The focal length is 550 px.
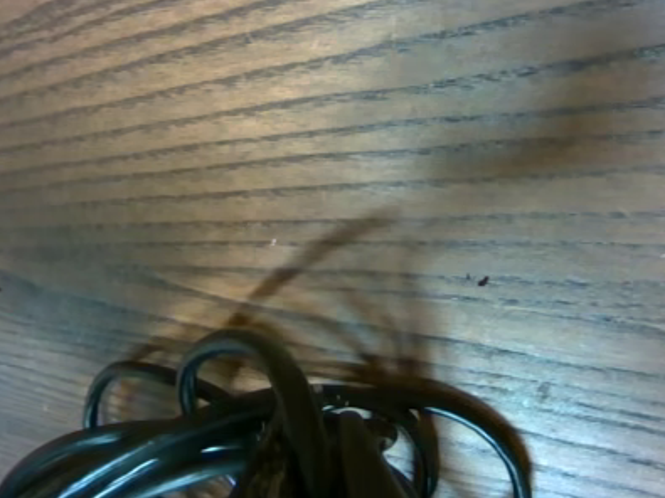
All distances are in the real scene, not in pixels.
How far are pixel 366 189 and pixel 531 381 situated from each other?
0.063 m

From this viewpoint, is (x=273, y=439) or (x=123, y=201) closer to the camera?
(x=273, y=439)

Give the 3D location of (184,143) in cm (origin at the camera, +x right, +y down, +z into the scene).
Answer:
(-4.1, -2.9, 14.9)

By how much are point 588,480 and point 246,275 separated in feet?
0.344

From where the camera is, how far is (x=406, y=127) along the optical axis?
12.6cm

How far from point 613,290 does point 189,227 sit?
0.111 metres

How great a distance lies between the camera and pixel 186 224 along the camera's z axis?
158 millimetres

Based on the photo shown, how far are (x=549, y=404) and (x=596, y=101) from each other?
0.074 m

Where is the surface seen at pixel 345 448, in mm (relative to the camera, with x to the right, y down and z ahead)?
(2, 28, 76)

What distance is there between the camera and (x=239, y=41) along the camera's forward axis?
134 mm

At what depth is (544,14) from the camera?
108mm

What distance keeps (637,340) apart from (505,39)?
73mm

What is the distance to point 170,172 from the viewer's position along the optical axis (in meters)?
0.154

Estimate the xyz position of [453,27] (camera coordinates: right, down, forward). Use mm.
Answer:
(26, -47, 115)

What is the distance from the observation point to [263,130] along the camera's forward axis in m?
0.139

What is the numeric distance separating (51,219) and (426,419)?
134mm

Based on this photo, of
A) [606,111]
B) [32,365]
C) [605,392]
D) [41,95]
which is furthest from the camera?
[32,365]

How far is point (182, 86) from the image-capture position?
0.471 feet

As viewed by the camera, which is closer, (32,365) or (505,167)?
(505,167)

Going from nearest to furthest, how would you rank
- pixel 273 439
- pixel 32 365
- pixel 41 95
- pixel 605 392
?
pixel 273 439 → pixel 605 392 → pixel 41 95 → pixel 32 365

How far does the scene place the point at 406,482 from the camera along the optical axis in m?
0.157

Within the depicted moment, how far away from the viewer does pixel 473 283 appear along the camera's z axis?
0.133 metres

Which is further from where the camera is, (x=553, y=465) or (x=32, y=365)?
(x=32, y=365)
